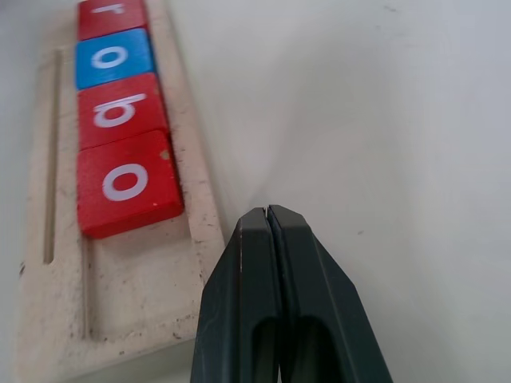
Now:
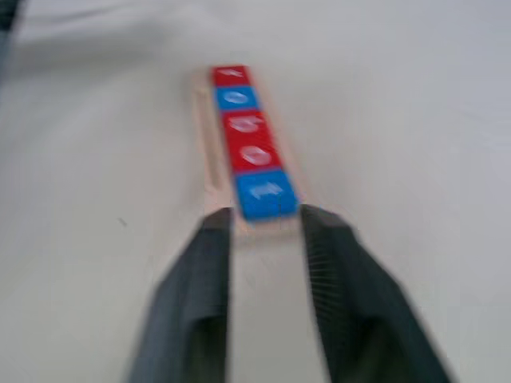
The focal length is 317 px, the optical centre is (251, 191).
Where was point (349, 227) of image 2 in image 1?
on the gripper
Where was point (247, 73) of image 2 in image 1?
[146, 4]
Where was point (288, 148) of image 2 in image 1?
[211, 136]
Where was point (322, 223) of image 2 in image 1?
on the gripper
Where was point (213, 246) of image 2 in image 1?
on the gripper
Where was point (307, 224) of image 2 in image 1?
on the gripper
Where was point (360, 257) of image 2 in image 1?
on the gripper
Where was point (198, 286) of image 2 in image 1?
on the gripper
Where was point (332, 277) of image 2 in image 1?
on the gripper
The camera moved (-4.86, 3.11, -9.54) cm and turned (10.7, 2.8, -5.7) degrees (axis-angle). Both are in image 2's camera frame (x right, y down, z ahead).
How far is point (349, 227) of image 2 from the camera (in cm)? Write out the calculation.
In image 1: it moves with the camera, so can't triangulate
Depth by eye ≈ 7.7 cm
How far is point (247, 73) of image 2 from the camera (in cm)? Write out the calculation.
In image 1: (146, 4)
Lens distortion: small
Without the rotation = (146, 4) rotated by (-10.7, -2.8, 5.7) degrees = (154, 65)
Shift in x = 154 - 247 = -93 px
Pixels from centre = 154 - 251 = -97 px
Depth = (focal length * move right - pixels from centre * move ahead) / shift = (317 * (-4.86) - (-97) * (-9.54)) / (-93) = (-1540.62 - 925.38) / (-93) = -2466 / (-93) = 26.5 cm
